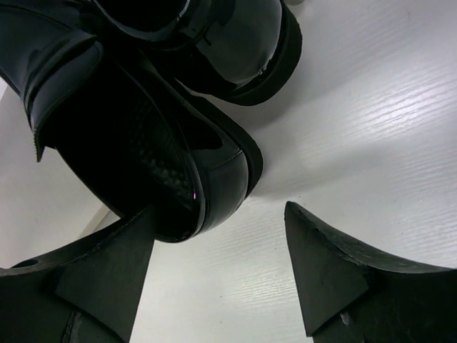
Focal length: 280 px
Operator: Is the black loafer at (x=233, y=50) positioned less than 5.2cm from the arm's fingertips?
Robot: No.
